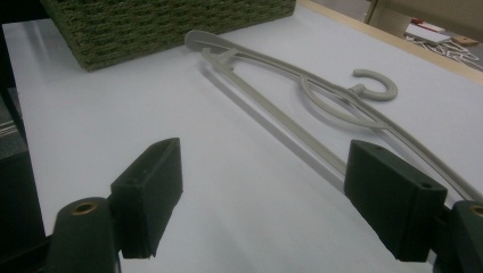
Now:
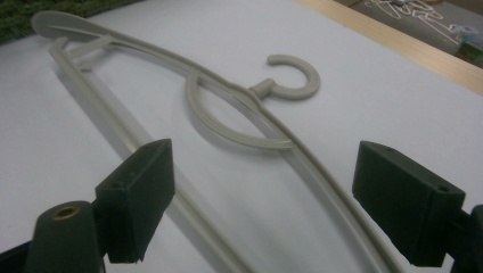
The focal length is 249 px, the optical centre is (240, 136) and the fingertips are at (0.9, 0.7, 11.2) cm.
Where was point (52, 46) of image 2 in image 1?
[203, 52]
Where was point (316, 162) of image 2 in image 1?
[409, 137]
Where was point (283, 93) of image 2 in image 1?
[372, 95]
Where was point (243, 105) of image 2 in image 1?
[343, 100]
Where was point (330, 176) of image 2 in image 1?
[421, 147]
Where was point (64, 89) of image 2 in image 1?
[209, 82]
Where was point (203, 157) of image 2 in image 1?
[322, 131]
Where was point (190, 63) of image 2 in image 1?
[300, 70]
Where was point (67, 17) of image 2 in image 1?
[206, 34]
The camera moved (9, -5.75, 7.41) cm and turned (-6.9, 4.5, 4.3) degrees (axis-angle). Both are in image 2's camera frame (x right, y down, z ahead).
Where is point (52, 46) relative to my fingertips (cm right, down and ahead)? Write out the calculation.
Same point in image 1: (203, 52)
Lens distortion: small
Without the rotation = (203, 52) rotated by (6.9, -4.5, -4.3) degrees = (173, 19)
Parallax in x = 173 − 52 = 121 px
Pixels from centre = 173 − 240 = -67 px
Depth = (focal length × move right − pixels from centre × move ahead) ÷ parallax = (249 × 9 − (-67) × 7.41) ÷ 121 = (2241 − (-496.47)) ÷ 121 = 2737.47 ÷ 121 = 22.6 cm
Right of the camera ≈ -17.3 cm
Down from the camera ≈ -8.3 cm
From the fingertips = (right, down, depth) − fingertips = (-17.3, -8.3, 22.6) − (0.9, 0.7, 11.2) = (-18.2, -9.0, 11.4) cm
If I closed now, would that point be between the fingertips? no
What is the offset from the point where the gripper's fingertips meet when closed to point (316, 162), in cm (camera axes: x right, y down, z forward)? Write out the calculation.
Same point in image 1: (409, 137)
Lens distortion: small
Without the rotation = (409, 137) rotated by (6.9, -4.5, -4.3) degrees = (382, 96)
Parallax in x = 382 − 316 = 66 px
Pixels from centre = 382 − 240 = 142 px
Depth = (focal length × move right − pixels from centre × move ahead) ÷ parallax = (249 × 9 − 142 × 7.41) ÷ 66 = (2241 − 1052.22) ÷ 66 = 1188.78 ÷ 66 = 18.0 cm
Right of the camera = (x − centre x) × depth ÷ focal length = (316 − 240) × 18.0 ÷ 249 = 5.5 cm
Down from the camera = (y − centre y) × depth ÷ focal length = (162 − 136) × 18.0 ÷ 249 = 1.9 cm
From the fingertips = (right, down, depth) − fingertips = (5.5, 1.9, 18.0) − (0.9, 0.7, 11.2) = (4.6, 1.2, 6.8) cm
If I closed now, would that point be between the fingertips? no
